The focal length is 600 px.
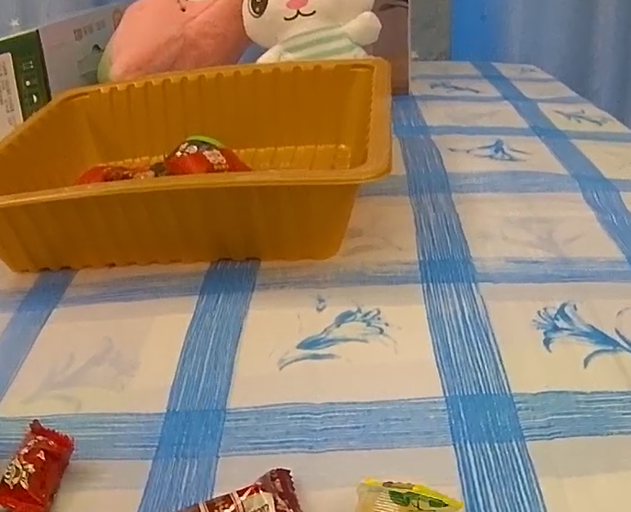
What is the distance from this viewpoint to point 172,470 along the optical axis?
0.217m

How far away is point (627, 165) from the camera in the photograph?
44.1 centimetres

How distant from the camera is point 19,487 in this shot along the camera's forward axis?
0.196m

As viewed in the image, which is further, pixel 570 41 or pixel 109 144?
pixel 570 41

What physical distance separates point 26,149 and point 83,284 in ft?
0.473

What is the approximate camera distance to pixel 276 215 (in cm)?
31.5

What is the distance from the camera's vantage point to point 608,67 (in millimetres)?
737

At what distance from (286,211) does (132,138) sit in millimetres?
236

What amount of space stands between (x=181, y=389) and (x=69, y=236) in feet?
0.445

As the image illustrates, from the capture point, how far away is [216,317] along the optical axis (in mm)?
302

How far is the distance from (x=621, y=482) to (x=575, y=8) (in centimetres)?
72.3

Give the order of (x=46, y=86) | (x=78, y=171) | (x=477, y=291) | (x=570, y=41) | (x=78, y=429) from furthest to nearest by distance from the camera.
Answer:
(x=570, y=41)
(x=46, y=86)
(x=78, y=171)
(x=477, y=291)
(x=78, y=429)

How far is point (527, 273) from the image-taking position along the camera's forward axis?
31.4cm

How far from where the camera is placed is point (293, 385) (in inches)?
9.97

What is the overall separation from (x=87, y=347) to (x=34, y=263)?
10.1 centimetres

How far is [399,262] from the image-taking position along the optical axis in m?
0.333

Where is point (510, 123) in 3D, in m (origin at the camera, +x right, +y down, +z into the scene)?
(0.169, -0.124, 0.522)

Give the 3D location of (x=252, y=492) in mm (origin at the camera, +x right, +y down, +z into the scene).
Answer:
(-21, 75, 186)

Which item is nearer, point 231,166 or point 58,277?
point 58,277

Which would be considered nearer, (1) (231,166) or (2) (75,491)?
(2) (75,491)

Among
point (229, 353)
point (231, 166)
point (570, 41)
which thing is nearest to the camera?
point (229, 353)

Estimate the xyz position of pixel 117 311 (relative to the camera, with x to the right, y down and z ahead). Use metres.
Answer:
(-0.106, 0.026, 0.315)

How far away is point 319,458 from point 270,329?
8.5cm
